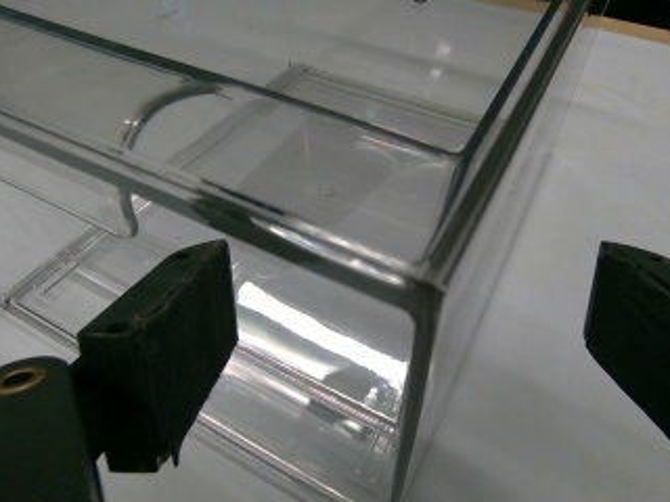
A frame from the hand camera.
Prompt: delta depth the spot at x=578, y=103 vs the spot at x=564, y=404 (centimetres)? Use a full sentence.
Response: How much farther the spot at x=578, y=103 is than the spot at x=564, y=404 from the camera: 10.3 centimetres.

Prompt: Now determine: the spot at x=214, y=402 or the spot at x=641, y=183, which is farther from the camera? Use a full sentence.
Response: Of the spot at x=214, y=402 and the spot at x=641, y=183, the one farther from the camera is the spot at x=641, y=183.

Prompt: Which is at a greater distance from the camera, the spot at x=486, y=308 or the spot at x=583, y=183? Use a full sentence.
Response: When the spot at x=486, y=308 and the spot at x=583, y=183 are compared by camera distance, the farther is the spot at x=583, y=183.

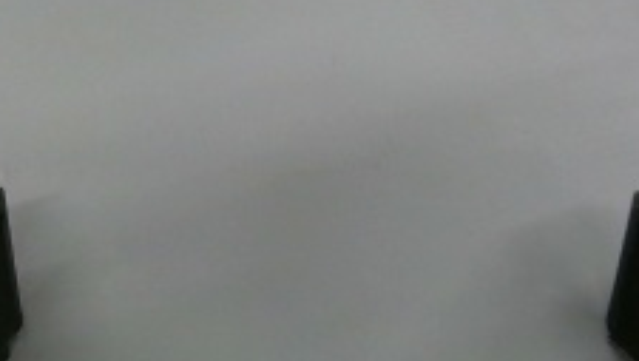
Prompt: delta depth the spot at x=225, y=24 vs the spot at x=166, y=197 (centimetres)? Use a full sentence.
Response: How much farther the spot at x=225, y=24 is than the spot at x=166, y=197 from the camera: 2.3 centimetres.

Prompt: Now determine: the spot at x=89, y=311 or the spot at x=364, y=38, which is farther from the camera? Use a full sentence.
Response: Of the spot at x=89, y=311 and the spot at x=364, y=38, the one farther from the camera is the spot at x=364, y=38.

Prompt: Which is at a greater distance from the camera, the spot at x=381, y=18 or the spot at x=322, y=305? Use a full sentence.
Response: When the spot at x=381, y=18 and the spot at x=322, y=305 are compared by camera distance, the farther is the spot at x=381, y=18.

